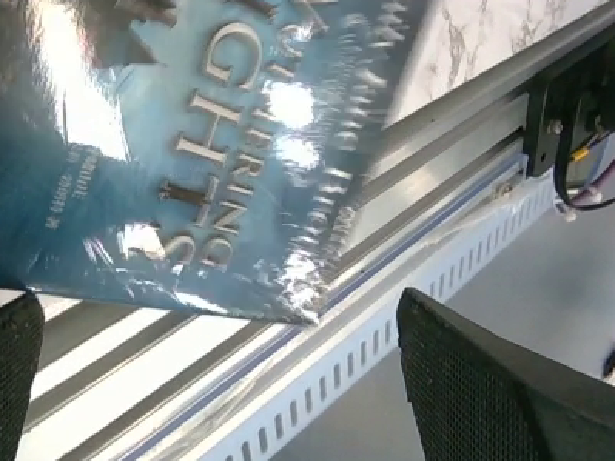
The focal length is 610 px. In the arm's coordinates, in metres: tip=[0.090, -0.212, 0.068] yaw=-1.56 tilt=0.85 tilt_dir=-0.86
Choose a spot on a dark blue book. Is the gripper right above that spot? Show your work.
Dark blue book: pixel (82, 76)
Going straight down, the gripper lands at: (94, 234)
Gap right in the picture: about -0.016 m
Gap up in the picture: about 0.053 m
Picture right, in the arm's axes = (cos(yaw), sin(yaw)) = (cos(-1.56), sin(-1.56)) = (0.011, -1.000)
Picture up, in the arm's axes = (-sin(yaw), cos(yaw)) = (1.000, 0.011)
Move = gap right * picture right + gap up * picture up = -0.016 * (0.011, -1.000) + 0.053 * (1.000, 0.011) = (0.053, 0.017) m
Target = tip + move = (0.090, -0.212) + (0.053, 0.017) = (0.143, -0.195) m
Distance to move = sqrt(0.053^2 + 0.017^2) = 0.056 m
Lined up (within 0.02 m)? 0.056 >= 0.02, so no
